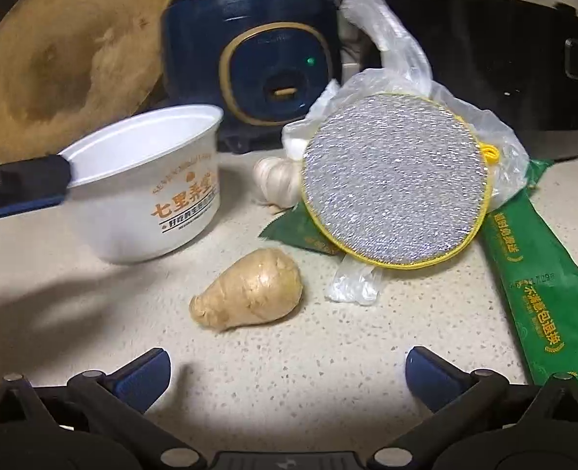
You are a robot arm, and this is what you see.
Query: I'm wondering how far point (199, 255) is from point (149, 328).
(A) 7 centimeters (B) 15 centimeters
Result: (A)
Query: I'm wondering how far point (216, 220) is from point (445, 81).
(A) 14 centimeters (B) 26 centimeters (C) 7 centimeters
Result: (B)
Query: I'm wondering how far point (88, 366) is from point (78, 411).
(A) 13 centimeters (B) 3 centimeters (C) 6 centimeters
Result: (A)
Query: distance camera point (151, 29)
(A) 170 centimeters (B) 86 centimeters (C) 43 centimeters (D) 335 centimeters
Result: (C)
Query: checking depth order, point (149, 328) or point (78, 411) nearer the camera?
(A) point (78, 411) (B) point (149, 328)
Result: (A)
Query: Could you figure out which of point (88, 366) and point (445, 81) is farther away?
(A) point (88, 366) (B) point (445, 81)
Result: (B)
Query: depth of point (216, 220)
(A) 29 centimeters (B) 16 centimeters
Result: (A)
